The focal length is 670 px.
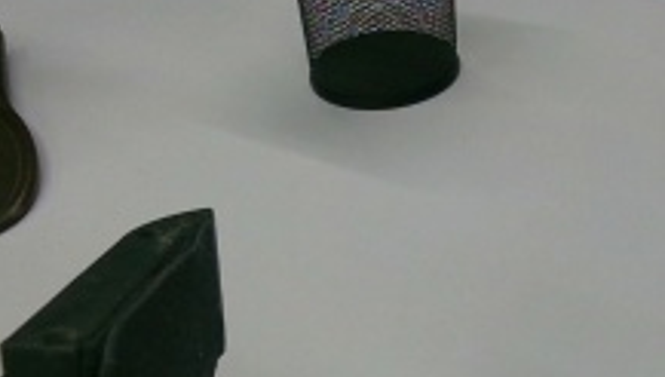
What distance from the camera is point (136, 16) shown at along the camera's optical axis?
1.608ft

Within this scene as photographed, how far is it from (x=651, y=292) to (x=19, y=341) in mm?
205

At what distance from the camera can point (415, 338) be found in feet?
0.72

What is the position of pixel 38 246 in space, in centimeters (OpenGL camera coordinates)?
(-12.0, -2.4, -29.3)

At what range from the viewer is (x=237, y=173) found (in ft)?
1.03

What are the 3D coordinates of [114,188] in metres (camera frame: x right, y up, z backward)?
(-0.098, 0.000, -0.319)

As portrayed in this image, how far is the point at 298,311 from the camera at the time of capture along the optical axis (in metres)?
0.24

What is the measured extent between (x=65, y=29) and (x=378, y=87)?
0.26m

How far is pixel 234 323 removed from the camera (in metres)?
0.24

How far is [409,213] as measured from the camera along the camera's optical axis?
0.893ft

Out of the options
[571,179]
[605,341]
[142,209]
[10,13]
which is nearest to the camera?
[605,341]

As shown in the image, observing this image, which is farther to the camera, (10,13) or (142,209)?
(10,13)

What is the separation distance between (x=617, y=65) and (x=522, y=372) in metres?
0.21

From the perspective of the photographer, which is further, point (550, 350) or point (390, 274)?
point (390, 274)

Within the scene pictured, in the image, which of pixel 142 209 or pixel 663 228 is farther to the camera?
pixel 142 209

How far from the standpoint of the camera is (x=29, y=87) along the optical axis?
42.0 centimetres

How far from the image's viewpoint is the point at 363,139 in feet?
1.05

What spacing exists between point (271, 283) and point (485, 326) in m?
0.08

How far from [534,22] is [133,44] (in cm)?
25.6

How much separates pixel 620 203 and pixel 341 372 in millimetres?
131

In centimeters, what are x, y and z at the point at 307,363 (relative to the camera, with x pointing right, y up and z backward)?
(-0.7, -5.7, -21.9)

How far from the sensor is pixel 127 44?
452 millimetres

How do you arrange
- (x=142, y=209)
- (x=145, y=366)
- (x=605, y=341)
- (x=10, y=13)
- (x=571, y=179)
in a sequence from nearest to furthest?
(x=145, y=366) → (x=605, y=341) → (x=571, y=179) → (x=142, y=209) → (x=10, y=13)
